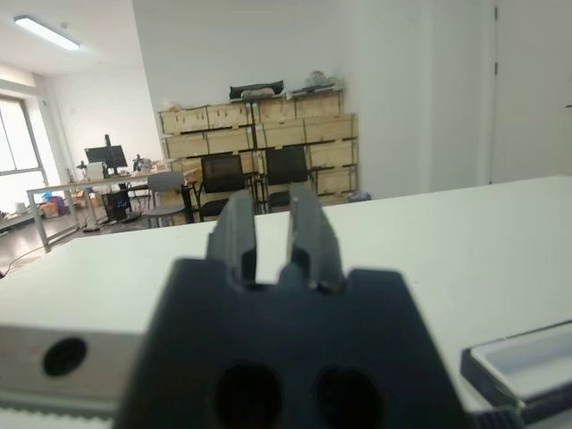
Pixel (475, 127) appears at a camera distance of 2.254 m.
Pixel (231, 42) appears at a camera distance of 2.867 m.
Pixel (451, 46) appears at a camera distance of 2.126 m.
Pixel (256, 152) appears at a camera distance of 3.100 m.
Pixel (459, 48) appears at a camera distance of 2.120 m.
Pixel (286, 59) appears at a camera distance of 2.917 m.
